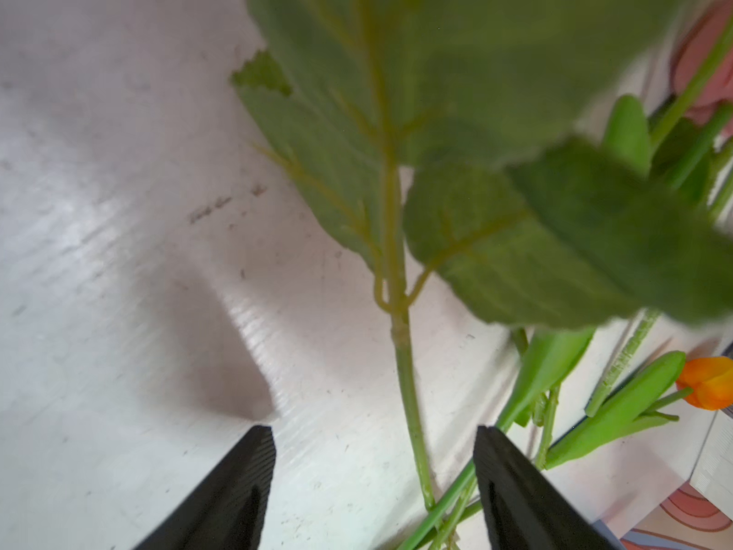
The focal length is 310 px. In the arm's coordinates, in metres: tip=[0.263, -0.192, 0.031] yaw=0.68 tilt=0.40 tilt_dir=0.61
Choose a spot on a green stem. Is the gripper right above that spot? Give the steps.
Green stem: at (725, 46)
Going straight down, the gripper lands at: (350, 394)
Gap right in the image ≈ 0.112 m
Gap up in the image ≈ 0.100 m
Image right, in the arm's axes = (cos(yaw), sin(yaw)) = (cos(0.68), sin(0.68)) = (0.778, 0.629)
Image up, in the arm's axes = (-sin(yaw), cos(yaw)) = (-0.629, 0.778)
Move = gap right × image right + gap up × image up = 0.112 × (0.778, 0.629) + 0.100 × (-0.629, 0.778) = (0.024, 0.148) m
Goal = tip + move = (0.263, -0.192) + (0.024, 0.148) = (0.287, -0.044) m
Length of the move = √(0.024² + 0.148²) = 0.150 m
Lined up (within 0.02 m)? 0.150 ≥ 0.02, so no
